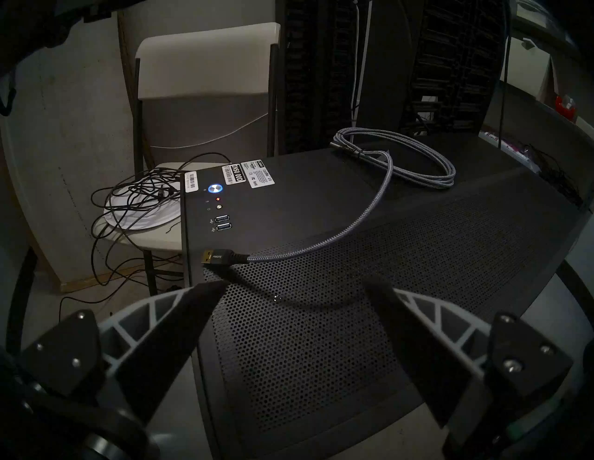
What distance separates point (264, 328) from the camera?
156mm

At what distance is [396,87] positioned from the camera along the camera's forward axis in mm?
383

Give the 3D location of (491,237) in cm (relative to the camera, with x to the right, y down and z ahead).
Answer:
(22.3, 1.5, 22.4)

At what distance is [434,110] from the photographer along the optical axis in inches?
16.87

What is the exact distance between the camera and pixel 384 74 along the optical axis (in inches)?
15.72

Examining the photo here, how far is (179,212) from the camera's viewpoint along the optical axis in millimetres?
576

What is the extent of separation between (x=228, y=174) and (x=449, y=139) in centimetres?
44.6

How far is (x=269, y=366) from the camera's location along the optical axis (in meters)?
0.135

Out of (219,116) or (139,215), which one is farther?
(219,116)

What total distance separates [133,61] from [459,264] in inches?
42.28

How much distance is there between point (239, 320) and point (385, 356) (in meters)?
0.103

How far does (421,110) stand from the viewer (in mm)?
416

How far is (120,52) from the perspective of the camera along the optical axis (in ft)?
1.942

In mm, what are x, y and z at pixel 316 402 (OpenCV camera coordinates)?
(13, 105, 120)

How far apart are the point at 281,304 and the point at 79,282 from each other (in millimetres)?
1253

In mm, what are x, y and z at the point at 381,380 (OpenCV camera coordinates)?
(55, 98, 129)

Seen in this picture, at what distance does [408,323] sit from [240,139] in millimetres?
1204

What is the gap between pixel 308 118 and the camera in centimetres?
104.6

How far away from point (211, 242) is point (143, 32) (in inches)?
39.52

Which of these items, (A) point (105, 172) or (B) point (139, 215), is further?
(A) point (105, 172)

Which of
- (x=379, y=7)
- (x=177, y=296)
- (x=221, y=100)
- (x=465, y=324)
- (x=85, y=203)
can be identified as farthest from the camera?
(x=221, y=100)

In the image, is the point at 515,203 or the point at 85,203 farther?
the point at 85,203

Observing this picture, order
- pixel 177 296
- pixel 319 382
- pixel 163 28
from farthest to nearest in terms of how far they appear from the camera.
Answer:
1. pixel 163 28
2. pixel 319 382
3. pixel 177 296
